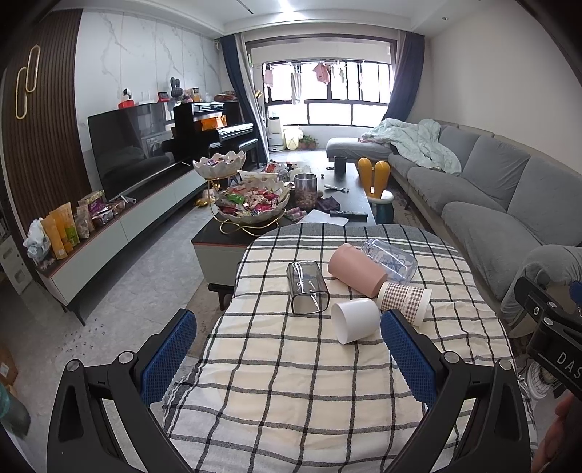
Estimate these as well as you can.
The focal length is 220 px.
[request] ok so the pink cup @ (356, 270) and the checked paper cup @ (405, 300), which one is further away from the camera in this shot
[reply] The pink cup.
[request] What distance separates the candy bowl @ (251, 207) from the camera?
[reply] 793 millimeters.
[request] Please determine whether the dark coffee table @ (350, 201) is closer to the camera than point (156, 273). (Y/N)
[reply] Y.
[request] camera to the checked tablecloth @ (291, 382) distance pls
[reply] 288 millimeters.
